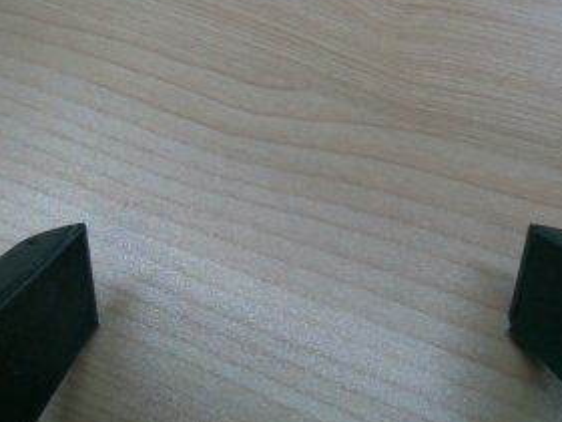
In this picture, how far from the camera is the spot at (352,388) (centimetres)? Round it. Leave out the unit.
10
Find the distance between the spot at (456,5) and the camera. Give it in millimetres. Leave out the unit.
148
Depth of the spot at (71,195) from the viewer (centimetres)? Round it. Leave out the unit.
12
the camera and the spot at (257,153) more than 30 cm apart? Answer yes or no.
no
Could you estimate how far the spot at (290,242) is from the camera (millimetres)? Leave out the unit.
111
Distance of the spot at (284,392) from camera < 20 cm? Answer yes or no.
yes
